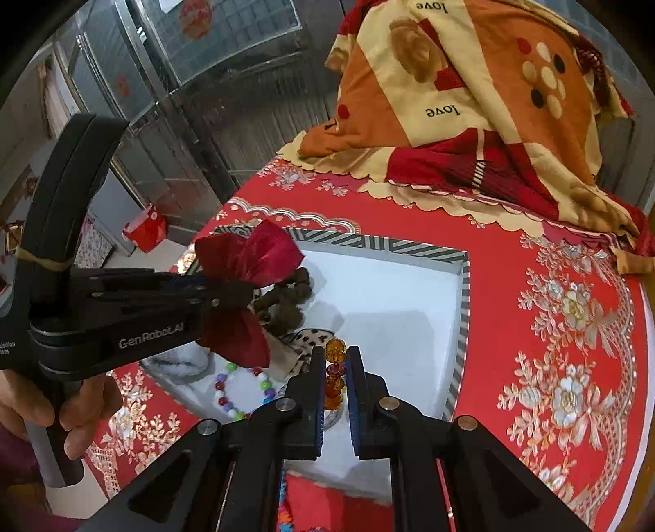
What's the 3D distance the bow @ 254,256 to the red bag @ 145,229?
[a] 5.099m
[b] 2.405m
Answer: b
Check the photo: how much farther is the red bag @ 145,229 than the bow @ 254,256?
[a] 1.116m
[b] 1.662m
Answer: b
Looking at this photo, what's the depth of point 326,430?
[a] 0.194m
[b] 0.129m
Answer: a
